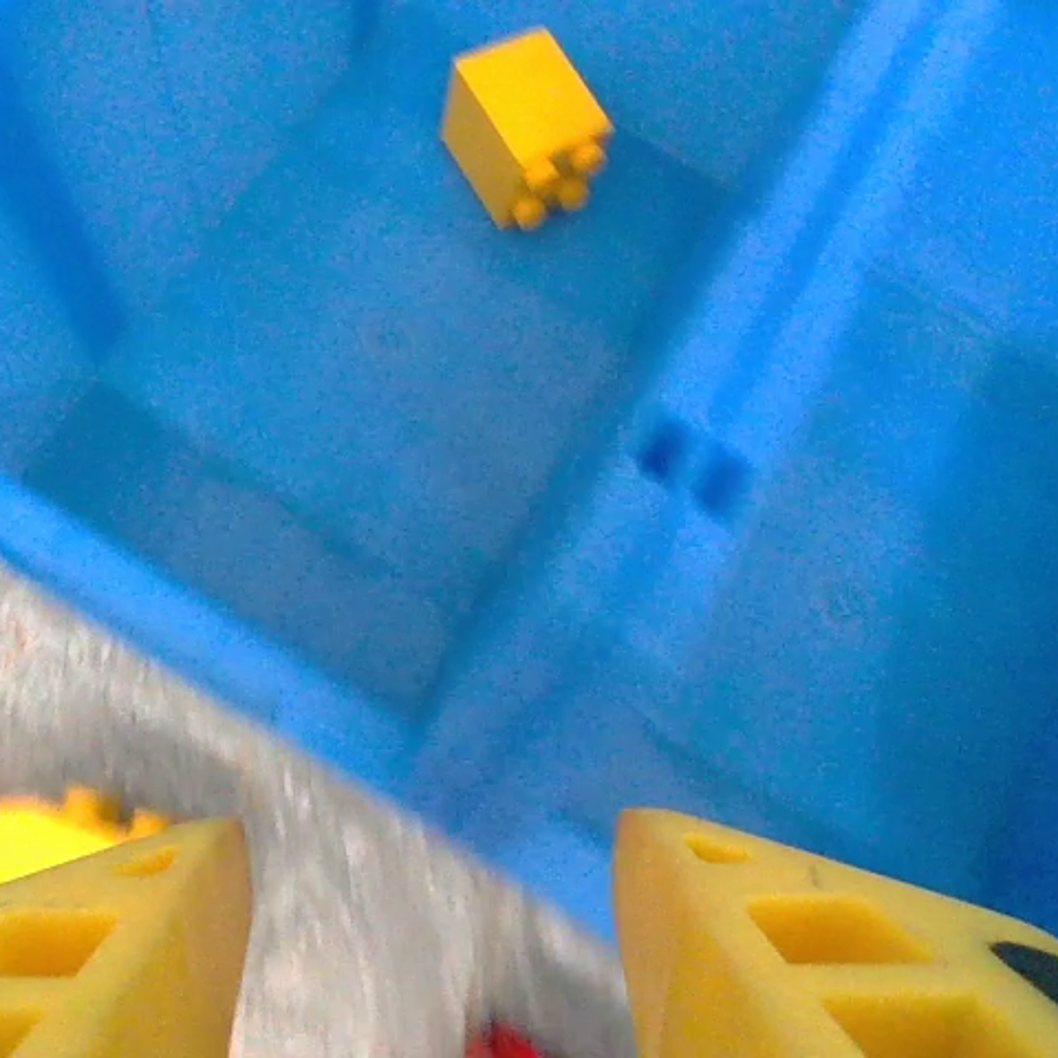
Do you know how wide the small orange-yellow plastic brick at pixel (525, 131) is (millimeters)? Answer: 44 mm
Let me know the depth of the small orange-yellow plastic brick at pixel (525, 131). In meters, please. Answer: 0.242 m
